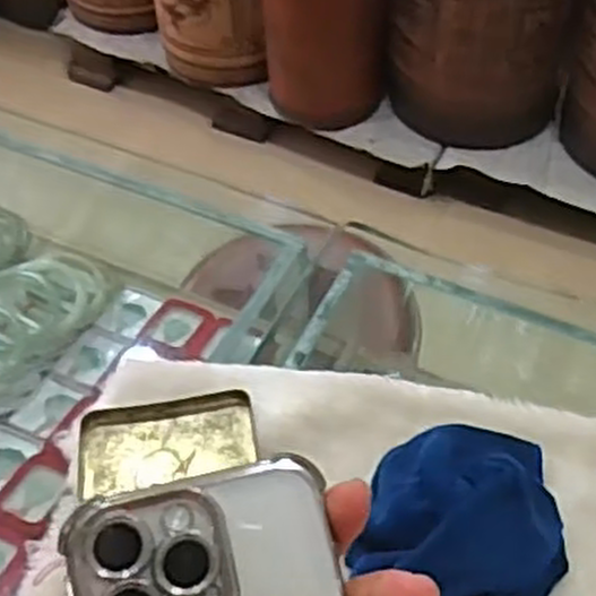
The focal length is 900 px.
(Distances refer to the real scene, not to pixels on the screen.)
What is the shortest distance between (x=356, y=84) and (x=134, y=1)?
582 mm

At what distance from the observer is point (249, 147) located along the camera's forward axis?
7.340 feet

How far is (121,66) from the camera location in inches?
90.37

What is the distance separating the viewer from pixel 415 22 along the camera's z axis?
1768mm

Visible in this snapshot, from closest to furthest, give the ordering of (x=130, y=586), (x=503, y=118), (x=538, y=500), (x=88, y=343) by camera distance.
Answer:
(x=130, y=586), (x=538, y=500), (x=88, y=343), (x=503, y=118)

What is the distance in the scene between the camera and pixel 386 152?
199.4 cm

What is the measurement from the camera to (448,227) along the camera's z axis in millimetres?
1976

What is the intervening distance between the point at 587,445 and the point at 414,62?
135.3 centimetres

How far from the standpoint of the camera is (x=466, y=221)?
1.957 m

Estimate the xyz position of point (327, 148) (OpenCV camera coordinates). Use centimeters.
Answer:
(7.1, -34.8, 210.5)

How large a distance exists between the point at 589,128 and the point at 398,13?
18.13 inches

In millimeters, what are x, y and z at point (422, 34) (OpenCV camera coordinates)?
(246, -517, 1759)

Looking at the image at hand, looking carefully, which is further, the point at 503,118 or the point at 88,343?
the point at 503,118

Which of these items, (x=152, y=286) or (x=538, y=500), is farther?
(x=152, y=286)

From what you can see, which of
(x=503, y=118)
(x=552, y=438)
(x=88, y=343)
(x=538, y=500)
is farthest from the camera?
(x=503, y=118)

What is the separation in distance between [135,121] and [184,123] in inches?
6.01

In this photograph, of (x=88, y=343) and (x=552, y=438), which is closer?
(x=552, y=438)

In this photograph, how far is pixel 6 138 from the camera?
87.1 cm

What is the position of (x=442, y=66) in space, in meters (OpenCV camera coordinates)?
(0.286, -0.457, 1.759)

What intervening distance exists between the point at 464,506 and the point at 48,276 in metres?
0.458

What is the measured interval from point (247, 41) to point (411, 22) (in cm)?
39.7

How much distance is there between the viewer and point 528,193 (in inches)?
74.23

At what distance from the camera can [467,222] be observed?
6.422ft
